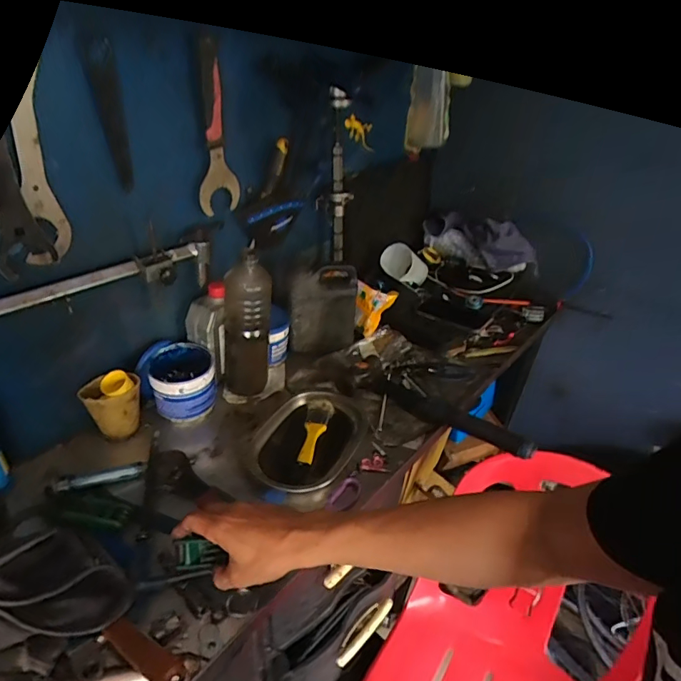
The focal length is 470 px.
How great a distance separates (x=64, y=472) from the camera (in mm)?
703

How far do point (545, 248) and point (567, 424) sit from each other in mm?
470

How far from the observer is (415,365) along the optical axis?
0.951 m

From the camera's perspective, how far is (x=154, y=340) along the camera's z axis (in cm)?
81.2

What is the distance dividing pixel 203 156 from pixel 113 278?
224mm

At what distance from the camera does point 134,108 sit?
1.980 ft

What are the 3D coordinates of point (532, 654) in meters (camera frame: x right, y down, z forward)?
(0.371, 0.607, 0.913)

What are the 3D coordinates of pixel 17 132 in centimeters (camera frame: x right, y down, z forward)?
(-36.0, -23.2, 52.6)

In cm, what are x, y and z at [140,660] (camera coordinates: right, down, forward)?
(-20.0, 32.1, 47.4)

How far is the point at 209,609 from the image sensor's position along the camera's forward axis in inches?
21.51

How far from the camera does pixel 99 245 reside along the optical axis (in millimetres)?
644

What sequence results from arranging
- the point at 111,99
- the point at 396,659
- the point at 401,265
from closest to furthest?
the point at 111,99 → the point at 396,659 → the point at 401,265

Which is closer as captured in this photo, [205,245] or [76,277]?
[76,277]

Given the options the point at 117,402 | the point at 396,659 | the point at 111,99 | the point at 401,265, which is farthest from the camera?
the point at 401,265

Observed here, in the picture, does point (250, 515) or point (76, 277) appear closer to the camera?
point (250, 515)

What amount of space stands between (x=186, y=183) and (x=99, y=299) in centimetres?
21.3

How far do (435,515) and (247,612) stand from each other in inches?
10.43

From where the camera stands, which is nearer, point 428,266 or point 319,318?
point 319,318

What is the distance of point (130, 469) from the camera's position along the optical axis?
69.0 cm

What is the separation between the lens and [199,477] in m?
0.689

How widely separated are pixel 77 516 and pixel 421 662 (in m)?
0.704

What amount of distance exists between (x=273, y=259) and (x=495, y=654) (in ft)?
2.882

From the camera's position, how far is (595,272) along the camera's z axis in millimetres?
981
